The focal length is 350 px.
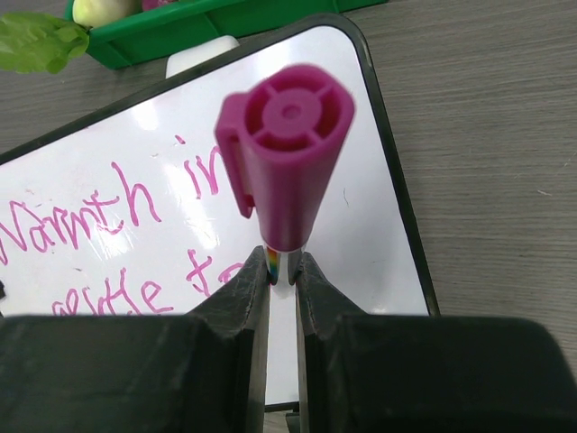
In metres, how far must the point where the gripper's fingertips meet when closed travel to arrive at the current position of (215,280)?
0.07

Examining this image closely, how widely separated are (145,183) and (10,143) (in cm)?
41.2

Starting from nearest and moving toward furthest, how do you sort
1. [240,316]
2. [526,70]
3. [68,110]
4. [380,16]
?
[240,316], [526,70], [380,16], [68,110]

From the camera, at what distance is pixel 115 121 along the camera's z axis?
0.19 meters

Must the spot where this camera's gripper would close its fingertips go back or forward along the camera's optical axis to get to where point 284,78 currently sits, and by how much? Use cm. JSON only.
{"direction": "back", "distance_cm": 10.6}

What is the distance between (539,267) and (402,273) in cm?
10.7

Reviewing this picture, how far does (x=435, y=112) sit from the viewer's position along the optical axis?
273mm

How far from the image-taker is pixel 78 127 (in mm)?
192

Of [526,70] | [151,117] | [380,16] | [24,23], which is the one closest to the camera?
[151,117]

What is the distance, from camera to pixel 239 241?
194mm

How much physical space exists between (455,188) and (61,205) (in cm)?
26.0

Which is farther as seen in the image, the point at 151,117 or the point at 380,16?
the point at 380,16

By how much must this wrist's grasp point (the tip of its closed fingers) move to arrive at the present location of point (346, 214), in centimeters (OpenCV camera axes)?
(3.1, -1.9, 2.8)

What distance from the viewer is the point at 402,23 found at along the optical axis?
0.31 m

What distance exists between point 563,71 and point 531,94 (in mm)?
25

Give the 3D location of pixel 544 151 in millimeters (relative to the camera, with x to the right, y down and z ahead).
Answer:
(173, -44, 238)

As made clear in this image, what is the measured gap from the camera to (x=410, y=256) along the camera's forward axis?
6.97 inches

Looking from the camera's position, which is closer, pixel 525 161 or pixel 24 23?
pixel 525 161

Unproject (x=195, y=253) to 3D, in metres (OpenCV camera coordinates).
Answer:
(-0.054, 0.022, 0.203)

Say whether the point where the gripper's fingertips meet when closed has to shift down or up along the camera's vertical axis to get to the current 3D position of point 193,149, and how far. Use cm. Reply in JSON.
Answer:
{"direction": "up", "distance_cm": 5.2}

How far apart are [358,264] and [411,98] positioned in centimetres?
16.8

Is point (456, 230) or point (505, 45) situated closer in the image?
point (456, 230)

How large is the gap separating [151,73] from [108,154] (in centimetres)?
25.7

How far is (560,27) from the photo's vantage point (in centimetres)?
25.8

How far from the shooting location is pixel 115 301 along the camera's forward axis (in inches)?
8.97

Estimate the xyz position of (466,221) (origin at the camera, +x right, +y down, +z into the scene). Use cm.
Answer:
(12.2, 0.4, 24.3)

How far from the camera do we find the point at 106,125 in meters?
0.19
